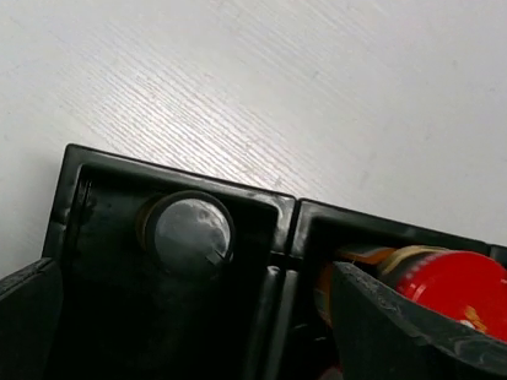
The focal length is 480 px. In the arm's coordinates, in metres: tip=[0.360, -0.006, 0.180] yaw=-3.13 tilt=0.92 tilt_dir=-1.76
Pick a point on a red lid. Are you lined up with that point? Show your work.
Red lid: at (467, 286)
Spot straight below the gripper: (165, 256)
Gap right in the image ≈ 0.125 m
Gap up in the image ≈ -0.013 m
Image right, in the arm's axes = (cos(yaw), sin(yaw)) = (cos(-3.13), sin(-3.13)) = (-1.000, -0.012)
Image up, in the arm's axes = (-sin(yaw), cos(yaw)) = (0.012, -1.000)
Move = gap right × image right + gap up × image up = 0.125 × (-1.000, -0.012) + (-0.013) × (0.012, -1.000) = (-0.125, 0.011) m
New position = tip + move = (0.360, -0.006) + (-0.125, 0.011) = (0.235, 0.005) m
Length of the move = √((-0.125)² + 0.011²) = 0.125 m
Lined up (within 0.02 m)? 0.125 ≥ 0.02, so no
